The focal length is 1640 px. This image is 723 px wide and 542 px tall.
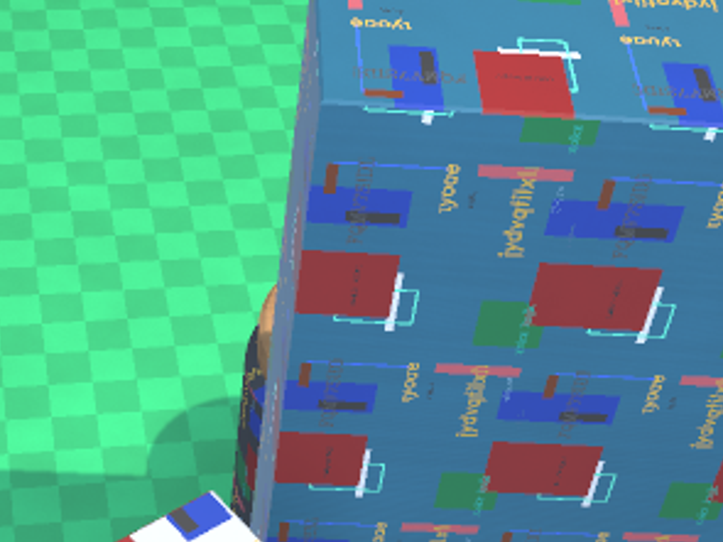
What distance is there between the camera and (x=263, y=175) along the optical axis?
80.5cm

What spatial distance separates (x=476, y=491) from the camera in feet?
1.477

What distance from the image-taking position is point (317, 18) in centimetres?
38.4

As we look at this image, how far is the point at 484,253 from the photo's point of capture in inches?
15.43
